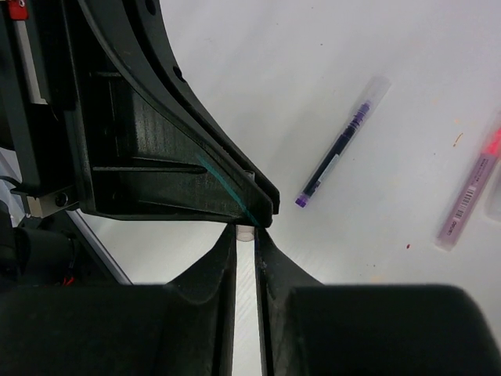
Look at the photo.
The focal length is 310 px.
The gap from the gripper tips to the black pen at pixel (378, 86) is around 0.218 m.
